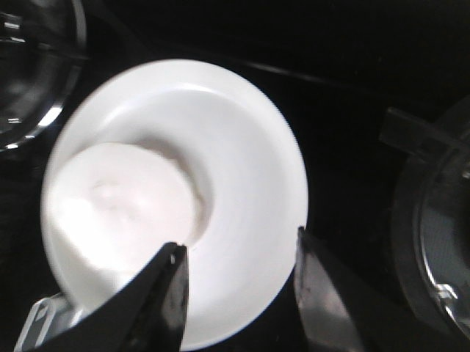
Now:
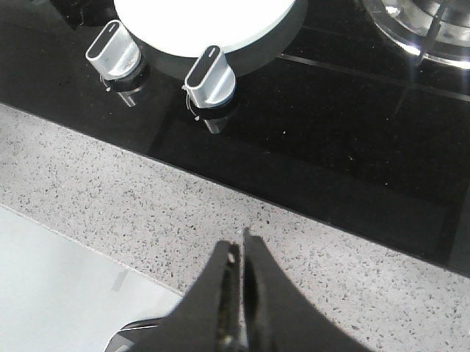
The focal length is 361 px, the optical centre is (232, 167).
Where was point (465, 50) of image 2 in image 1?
out of view
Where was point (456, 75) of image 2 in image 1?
out of view
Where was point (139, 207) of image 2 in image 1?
out of view
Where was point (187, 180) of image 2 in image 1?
out of view
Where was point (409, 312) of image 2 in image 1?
out of view
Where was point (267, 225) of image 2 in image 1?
out of view
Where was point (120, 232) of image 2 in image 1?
out of view
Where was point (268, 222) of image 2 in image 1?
out of view
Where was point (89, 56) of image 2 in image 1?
out of view
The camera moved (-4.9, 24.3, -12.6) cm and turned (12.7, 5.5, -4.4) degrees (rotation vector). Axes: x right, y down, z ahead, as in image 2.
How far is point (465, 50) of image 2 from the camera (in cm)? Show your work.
Same point in image 1: out of view, so can't triangulate
Depth by eye: about 27.9 cm
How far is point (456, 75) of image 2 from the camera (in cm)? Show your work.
Same point in image 1: out of view, so can't triangulate
Depth by eye: about 28.2 cm
